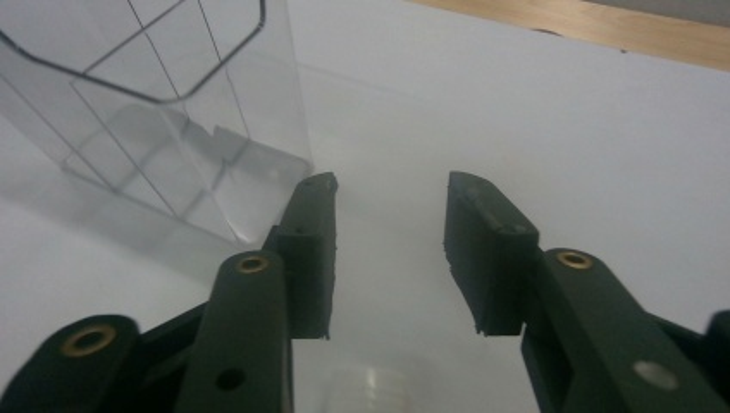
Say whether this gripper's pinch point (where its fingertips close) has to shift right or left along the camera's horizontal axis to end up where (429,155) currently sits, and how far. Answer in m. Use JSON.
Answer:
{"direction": "right", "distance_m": 0.026}

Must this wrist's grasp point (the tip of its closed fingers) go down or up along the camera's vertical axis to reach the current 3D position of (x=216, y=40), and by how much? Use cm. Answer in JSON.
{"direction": "up", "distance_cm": 7.6}

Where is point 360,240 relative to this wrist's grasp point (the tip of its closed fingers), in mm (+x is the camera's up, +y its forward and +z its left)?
(-9, 62, 11)

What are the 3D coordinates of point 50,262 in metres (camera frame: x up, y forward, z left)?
(-0.025, 0.167, 0.141)

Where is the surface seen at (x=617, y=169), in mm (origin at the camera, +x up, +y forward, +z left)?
(20, 198, -135)

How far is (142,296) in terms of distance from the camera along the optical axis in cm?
15.9

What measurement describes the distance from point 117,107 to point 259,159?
0.052 metres

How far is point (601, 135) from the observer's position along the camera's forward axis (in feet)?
0.696

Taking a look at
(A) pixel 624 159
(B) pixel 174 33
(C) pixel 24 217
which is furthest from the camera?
(A) pixel 624 159

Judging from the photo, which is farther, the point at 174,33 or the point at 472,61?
the point at 472,61

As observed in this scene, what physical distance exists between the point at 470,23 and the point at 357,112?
0.420ft

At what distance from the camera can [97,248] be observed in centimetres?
17.2

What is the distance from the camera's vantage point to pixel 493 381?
0.460 feet

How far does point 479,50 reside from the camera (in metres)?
0.257

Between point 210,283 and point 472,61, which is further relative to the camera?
point 472,61

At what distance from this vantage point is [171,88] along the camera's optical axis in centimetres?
16.9

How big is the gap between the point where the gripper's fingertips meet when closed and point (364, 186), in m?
0.081

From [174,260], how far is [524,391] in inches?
6.08

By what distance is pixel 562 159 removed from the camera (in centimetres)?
20.2

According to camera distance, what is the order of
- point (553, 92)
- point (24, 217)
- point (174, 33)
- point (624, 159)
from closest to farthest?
point (174, 33) → point (24, 217) → point (624, 159) → point (553, 92)

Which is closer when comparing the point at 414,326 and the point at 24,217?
the point at 414,326

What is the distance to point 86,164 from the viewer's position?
17.3 centimetres

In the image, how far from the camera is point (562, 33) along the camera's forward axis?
304 mm

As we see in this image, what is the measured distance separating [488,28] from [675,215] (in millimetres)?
174

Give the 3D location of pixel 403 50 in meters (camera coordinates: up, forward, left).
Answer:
(0.107, 0.257, -0.027)

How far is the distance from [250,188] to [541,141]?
6.25 inches

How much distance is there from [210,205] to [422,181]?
10.2cm
